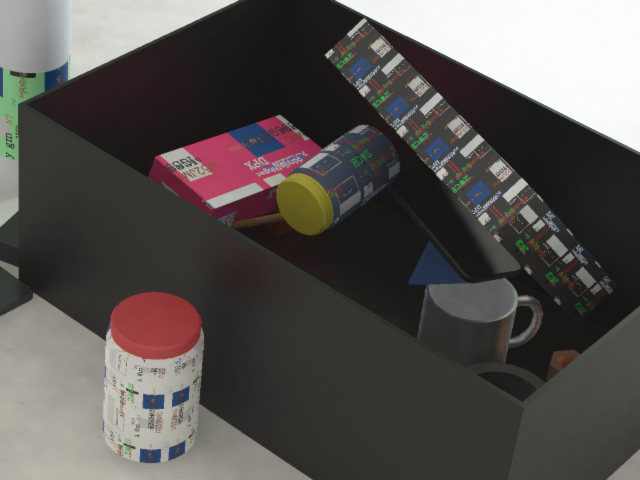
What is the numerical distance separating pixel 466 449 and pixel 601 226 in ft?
1.350

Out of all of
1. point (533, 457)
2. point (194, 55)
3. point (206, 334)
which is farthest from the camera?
point (194, 55)

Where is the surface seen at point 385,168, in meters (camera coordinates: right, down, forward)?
(0.063, -0.069, 1.719)

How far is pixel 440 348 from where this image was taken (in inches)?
68.65

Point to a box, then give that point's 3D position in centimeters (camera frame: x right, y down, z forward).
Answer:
(235, 169), at (-8.7, -7.3, 183.5)

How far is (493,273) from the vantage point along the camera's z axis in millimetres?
1712

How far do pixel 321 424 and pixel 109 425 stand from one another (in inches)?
7.80

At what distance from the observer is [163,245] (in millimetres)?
1656

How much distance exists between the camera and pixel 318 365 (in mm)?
1579

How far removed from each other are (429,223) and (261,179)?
0.202 meters

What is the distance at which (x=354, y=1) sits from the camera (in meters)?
2.400

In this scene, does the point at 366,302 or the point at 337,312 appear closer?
the point at 337,312

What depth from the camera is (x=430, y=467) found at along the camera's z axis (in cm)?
153.7

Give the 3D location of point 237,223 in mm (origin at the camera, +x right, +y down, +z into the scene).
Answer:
(-85, -17, 1820)

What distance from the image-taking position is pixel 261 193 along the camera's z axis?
1825 millimetres

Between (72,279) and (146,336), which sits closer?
(146,336)

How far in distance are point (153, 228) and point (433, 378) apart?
0.327 meters

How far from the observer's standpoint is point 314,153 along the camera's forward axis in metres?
1.913
